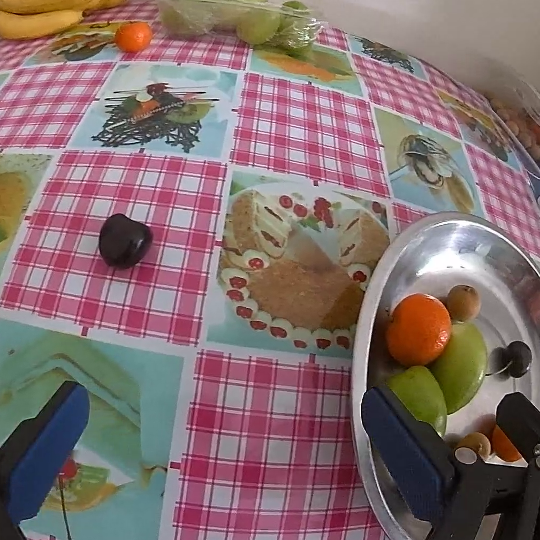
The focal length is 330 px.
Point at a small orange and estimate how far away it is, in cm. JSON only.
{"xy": [135, 35], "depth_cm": 23.8}
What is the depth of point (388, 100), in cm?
26.8
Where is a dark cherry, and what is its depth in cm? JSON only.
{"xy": [123, 240], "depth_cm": 16.4}
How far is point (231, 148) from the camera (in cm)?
22.0
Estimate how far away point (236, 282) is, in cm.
18.3
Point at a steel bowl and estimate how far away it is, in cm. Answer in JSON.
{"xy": [447, 250], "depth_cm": 19.1}
